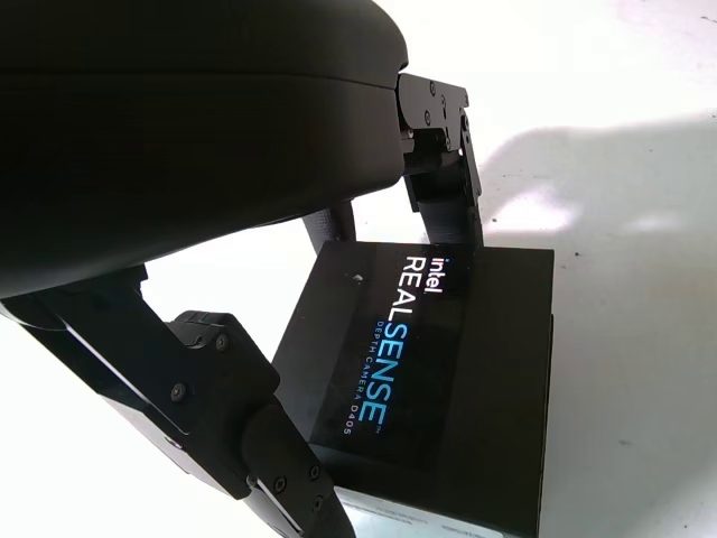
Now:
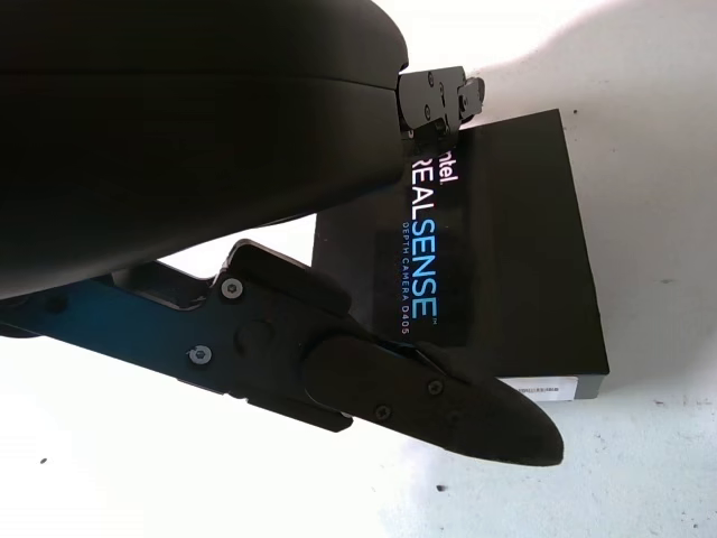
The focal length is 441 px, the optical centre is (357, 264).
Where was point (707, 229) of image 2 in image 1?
[667, 403]
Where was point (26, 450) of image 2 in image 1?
out of view
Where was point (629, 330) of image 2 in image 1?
[579, 480]
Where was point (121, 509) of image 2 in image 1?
out of view
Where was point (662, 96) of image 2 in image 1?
[654, 266]
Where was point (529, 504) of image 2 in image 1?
out of view
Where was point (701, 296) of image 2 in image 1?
[650, 467]
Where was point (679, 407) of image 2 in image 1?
out of view
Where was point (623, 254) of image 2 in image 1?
[589, 405]
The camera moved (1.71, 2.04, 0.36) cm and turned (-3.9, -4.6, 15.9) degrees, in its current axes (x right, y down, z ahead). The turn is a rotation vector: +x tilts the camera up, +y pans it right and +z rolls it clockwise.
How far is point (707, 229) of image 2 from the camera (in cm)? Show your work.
In image 1: (667, 403)
Lens distortion: small
With the camera's turn undone = (667, 403) rotated by (3.9, 4.6, -15.9) degrees = (743, 280)
Shift in y = 280 - 229 = 51 px
Pixels from centre = 280 - 264 = 16 px
Depth = (focal length · move down - pixels from centre · move ahead) / shift = (441 · 2.04 - 16 · 0.36) / 51 = (899.64 - 5.76) / 51 = 893.88 / 51 = 17.5 cm
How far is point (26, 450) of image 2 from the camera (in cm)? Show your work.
In image 1: out of view, so can't triangulate
Estimated depth ≈ 23.5 cm
